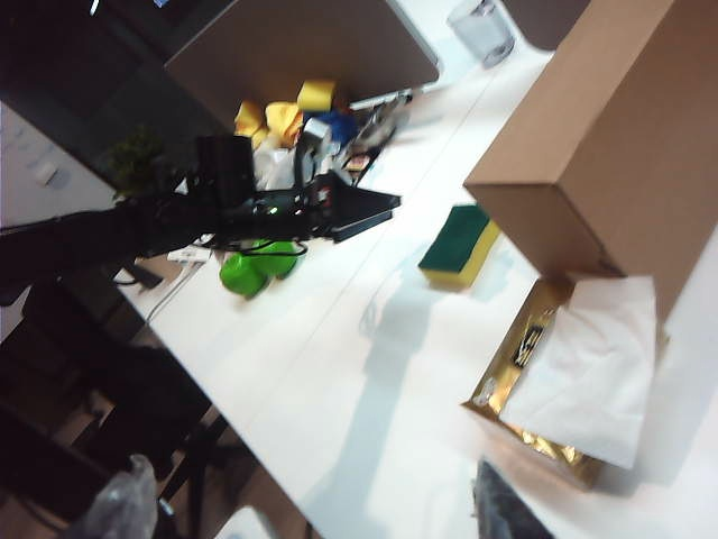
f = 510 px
If this photo were cropped to just its right half, would most of the tissue pack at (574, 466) survive the crop?
=> yes
For the quickest grab of the tissue pack, should the gripper parked at the left or right edge of the picture be used?
=> right
